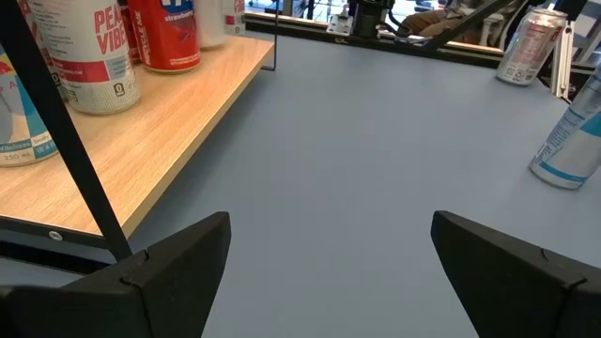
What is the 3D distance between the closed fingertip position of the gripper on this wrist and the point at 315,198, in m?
0.17

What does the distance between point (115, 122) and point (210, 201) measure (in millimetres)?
108

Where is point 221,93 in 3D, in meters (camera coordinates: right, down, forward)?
(-0.090, -0.086, 0.332)

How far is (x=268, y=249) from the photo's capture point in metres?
0.23

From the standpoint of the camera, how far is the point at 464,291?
0.09 metres

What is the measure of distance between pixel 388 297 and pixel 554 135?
276mm

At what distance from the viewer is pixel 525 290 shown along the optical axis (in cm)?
6.7

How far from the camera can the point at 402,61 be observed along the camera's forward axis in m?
0.63

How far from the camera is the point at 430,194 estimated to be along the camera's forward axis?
1.007 feet

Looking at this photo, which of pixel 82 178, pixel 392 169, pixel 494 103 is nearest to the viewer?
pixel 82 178

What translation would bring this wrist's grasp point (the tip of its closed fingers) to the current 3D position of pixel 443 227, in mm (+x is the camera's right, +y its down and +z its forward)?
(36, -1, -11)

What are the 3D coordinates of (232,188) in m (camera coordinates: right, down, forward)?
(-0.066, 0.015, 0.284)

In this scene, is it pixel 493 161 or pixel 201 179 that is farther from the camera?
pixel 493 161

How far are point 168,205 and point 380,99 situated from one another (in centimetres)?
35.0

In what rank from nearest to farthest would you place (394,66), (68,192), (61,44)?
1. (68,192)
2. (61,44)
3. (394,66)

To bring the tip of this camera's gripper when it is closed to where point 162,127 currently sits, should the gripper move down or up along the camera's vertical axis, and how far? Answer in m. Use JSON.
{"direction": "up", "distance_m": 0.059}

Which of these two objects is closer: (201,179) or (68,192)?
(68,192)

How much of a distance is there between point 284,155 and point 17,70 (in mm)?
242

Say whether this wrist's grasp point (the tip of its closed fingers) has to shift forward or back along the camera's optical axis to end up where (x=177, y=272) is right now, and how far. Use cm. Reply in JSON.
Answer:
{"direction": "back", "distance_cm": 3.9}

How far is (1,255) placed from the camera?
210mm

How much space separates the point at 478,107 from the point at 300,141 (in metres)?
0.32

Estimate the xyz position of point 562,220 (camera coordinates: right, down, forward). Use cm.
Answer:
(25.6, 4.8, 29.8)

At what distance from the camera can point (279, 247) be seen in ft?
0.78

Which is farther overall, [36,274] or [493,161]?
[493,161]

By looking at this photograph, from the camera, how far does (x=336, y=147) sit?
356 mm

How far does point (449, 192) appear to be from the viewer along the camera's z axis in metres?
0.31

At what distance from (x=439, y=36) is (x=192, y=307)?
0.72m
